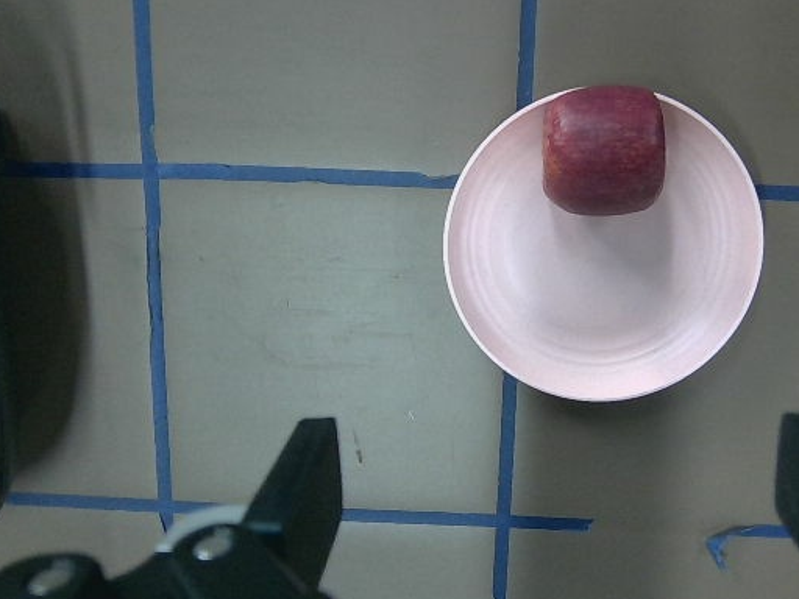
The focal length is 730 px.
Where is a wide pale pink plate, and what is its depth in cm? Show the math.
Position in the image: (596, 308)
Opposite edges: (443, 242), (762, 252)
Span in the image = sqrt((762 - 443)^2 + (252 - 242)^2) = 319 px
Real span: about 19.5 cm
Distance from the camera = focal length * real span / span in the image = 730 * 19.5 / 319 = 44.6 cm
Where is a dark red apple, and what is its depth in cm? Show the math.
Position in the image: (604, 131)
Opposite edges: (603, 86), (603, 214)
Span in the image = 214 - 86 = 128 px
Real span: about 6.9 cm
Distance from the camera = focal length * real span / span in the image = 730 * 6.9 / 128 = 39.4 cm
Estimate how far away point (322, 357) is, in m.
0.493
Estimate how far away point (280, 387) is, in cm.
49.8
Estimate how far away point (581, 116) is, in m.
0.387
